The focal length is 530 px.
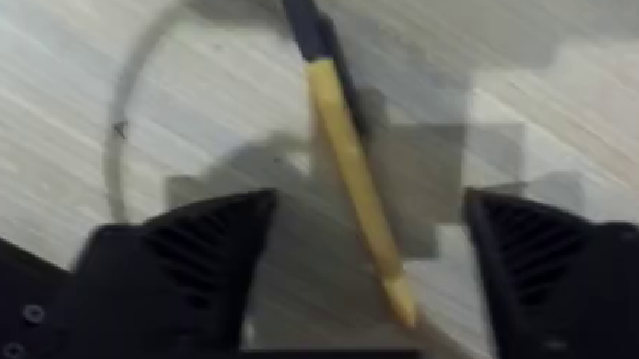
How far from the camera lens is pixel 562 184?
0.664ft

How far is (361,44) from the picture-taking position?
0.189 m

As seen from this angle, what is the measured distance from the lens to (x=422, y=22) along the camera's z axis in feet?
0.608

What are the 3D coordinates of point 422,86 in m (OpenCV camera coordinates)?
(0.038, -0.034, 0.193)

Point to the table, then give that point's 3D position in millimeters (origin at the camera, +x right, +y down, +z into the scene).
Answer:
(590, 75), at (99, -38, 188)

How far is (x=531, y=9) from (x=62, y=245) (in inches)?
7.90

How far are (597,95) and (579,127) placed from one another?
1.3 centimetres

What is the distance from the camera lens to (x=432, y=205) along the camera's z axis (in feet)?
0.683

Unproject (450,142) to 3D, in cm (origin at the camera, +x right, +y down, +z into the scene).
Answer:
(5.0, -1.4, 19.9)

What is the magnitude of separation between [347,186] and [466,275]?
64mm

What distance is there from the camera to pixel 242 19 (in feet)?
0.619

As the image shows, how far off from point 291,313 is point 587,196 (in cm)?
12.9

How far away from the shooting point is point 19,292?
21.9 centimetres

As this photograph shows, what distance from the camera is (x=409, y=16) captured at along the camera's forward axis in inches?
7.27

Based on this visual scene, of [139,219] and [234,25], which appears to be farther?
[139,219]

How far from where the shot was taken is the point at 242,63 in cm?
19.4

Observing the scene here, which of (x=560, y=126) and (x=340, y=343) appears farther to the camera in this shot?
(x=340, y=343)

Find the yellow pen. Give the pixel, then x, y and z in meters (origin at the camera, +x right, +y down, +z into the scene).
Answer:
(347, 161), at (0.011, -0.007, 0.197)

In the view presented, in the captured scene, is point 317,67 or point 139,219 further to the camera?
point 139,219
